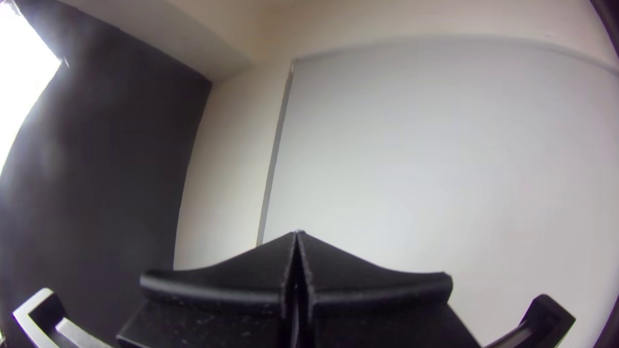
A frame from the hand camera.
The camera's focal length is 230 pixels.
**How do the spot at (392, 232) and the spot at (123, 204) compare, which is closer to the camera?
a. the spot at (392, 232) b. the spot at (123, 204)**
a

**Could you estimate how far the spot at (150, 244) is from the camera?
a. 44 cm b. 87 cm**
b

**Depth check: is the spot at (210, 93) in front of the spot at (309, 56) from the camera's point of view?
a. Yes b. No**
b

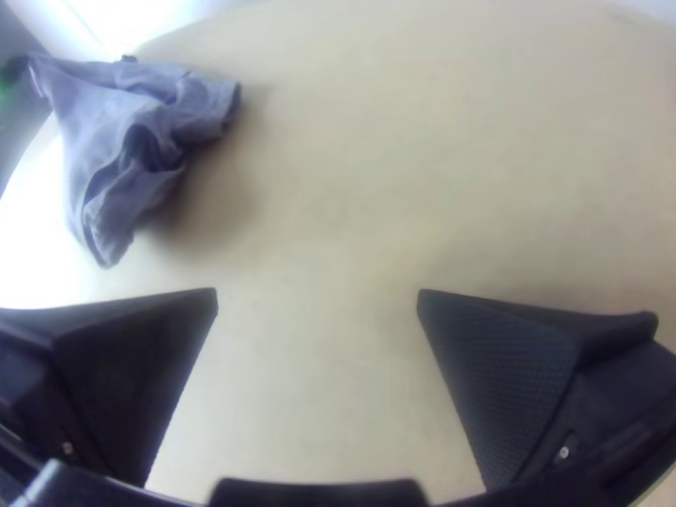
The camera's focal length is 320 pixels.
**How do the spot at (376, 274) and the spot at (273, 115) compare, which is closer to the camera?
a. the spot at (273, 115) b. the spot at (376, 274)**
b

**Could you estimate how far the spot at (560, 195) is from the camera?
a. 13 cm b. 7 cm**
a

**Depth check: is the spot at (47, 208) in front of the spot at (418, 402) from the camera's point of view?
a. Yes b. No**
b

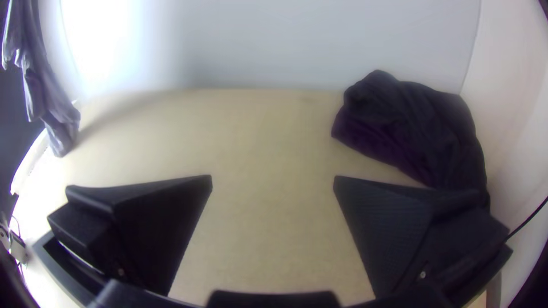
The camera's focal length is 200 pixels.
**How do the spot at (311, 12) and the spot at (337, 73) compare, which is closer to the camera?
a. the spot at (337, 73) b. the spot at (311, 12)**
b

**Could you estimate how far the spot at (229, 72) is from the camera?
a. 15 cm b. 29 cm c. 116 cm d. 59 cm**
d

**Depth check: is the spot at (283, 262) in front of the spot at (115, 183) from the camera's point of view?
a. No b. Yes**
b

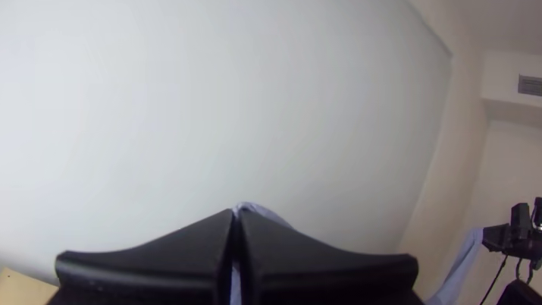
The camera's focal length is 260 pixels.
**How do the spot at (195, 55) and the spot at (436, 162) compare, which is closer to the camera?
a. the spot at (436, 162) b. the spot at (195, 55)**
b

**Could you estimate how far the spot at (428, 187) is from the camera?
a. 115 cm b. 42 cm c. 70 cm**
a

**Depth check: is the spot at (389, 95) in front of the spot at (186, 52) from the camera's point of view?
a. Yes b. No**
b

